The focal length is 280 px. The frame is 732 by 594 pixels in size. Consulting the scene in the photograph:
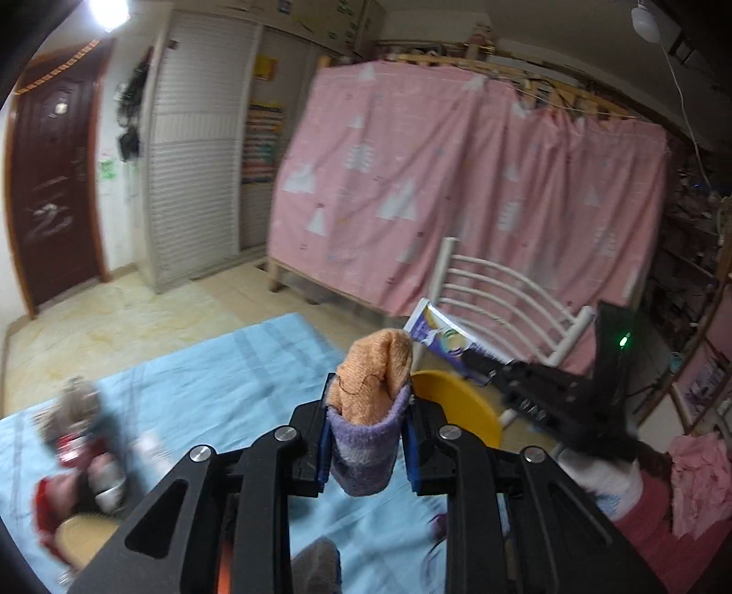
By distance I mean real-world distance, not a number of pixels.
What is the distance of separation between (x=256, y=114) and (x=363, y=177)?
1197mm

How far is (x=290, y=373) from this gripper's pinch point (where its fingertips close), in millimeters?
205

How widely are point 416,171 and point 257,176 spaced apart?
4.632ft

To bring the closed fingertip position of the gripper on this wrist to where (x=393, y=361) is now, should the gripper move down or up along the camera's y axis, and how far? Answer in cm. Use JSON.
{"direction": "up", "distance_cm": 1.8}

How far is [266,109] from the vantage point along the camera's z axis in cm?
167.9

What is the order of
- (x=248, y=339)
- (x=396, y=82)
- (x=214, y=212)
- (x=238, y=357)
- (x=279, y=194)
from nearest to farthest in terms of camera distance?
(x=238, y=357), (x=248, y=339), (x=396, y=82), (x=279, y=194), (x=214, y=212)

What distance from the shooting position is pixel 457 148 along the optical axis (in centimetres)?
108.1

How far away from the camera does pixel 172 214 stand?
1457 mm

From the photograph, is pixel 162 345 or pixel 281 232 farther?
pixel 281 232

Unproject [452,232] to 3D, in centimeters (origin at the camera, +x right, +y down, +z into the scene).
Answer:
(40.4, -37.9, 125.9)

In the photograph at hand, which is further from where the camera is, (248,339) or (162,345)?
(162,345)

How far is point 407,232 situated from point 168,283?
166.7 centimetres

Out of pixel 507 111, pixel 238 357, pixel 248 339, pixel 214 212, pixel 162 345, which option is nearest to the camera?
pixel 238 357

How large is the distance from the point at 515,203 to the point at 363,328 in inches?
41.21

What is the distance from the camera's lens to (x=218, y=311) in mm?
1587

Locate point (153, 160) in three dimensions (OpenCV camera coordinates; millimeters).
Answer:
(-1301, -925, 1149)

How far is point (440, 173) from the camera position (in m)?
1.152

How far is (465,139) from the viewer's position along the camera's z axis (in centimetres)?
105.5

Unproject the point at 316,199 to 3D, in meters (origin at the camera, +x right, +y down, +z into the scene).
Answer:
(-0.282, -0.623, 1.452)

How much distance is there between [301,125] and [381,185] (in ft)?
2.276

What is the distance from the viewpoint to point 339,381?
0.091m

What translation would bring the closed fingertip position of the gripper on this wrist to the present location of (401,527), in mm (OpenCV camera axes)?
(28, 143, 50)

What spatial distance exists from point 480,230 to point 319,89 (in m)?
1.274

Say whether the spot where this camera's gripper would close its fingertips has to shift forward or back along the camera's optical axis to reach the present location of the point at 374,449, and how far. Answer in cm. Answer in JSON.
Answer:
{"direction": "back", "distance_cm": 5.1}

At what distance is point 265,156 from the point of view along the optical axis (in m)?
1.919

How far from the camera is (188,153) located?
4.380ft

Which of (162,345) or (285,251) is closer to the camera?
(162,345)
